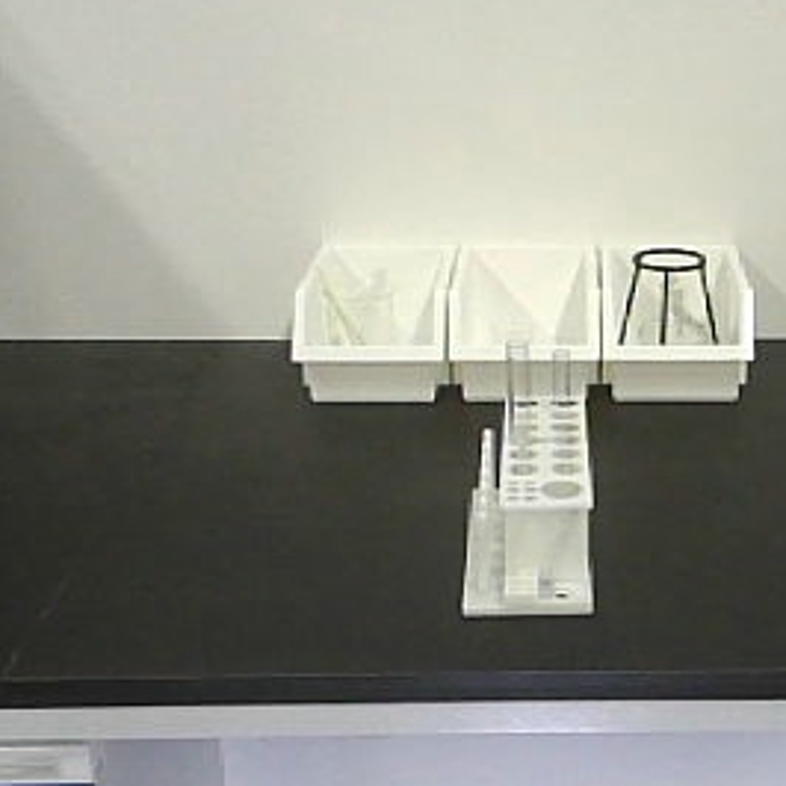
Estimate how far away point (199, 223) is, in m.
1.64
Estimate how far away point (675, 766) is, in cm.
149.8
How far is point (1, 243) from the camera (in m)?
1.66
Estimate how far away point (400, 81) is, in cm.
157.4
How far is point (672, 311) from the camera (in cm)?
156.1
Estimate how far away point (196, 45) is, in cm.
157.3
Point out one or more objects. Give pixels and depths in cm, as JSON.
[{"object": "white test tube rack", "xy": [530, 521], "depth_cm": 109.7}, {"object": "clear glass beaker", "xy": [356, 305], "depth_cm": 162.3}, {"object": "clear glass flask", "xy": [669, 305], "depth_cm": 157.0}, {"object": "black wire tripod stand", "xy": [666, 270], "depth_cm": 163.3}]
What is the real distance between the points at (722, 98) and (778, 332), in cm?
26.8
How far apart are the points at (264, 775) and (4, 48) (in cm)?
83.4
